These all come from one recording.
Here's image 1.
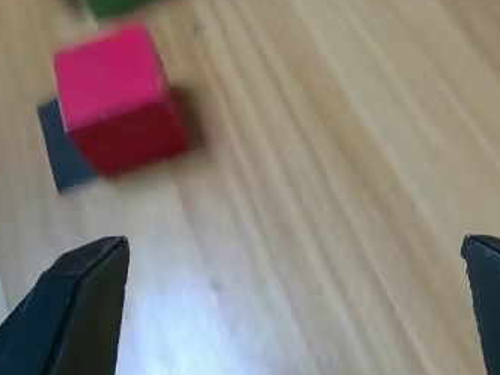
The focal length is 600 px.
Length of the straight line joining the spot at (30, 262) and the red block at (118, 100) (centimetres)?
7.2 cm
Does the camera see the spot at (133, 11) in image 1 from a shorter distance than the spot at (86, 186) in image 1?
No
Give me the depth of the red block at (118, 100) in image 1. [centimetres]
21.3 cm
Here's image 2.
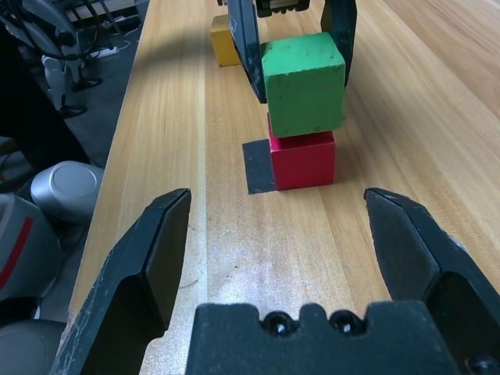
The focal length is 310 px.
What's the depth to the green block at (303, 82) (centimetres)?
15.9 cm
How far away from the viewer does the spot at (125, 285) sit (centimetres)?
7.5 cm
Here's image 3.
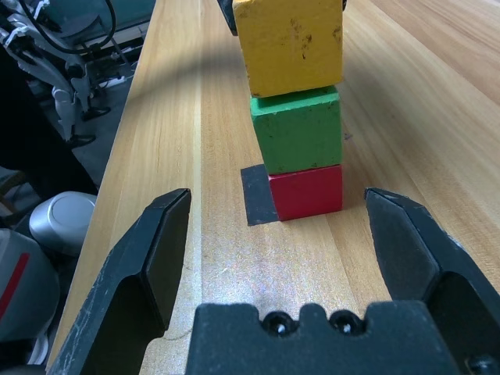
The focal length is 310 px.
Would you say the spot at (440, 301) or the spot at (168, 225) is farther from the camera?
The spot at (168, 225)
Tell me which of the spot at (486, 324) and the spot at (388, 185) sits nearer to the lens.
The spot at (486, 324)
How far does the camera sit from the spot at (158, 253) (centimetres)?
9.0 cm
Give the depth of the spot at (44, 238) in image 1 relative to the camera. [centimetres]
23.0 cm
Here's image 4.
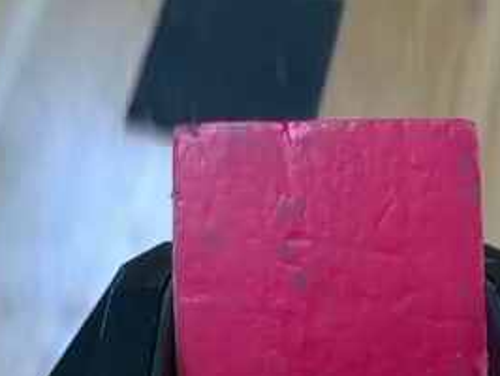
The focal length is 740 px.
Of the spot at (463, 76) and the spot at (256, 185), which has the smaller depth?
The spot at (256, 185)
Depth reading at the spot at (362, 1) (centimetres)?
19.9 cm
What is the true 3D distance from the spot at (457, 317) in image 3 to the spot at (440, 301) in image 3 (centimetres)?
0.5 cm
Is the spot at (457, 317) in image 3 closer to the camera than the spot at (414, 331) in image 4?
Yes
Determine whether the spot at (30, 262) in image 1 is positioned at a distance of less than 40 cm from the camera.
Yes
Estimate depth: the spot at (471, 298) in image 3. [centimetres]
7.0 cm
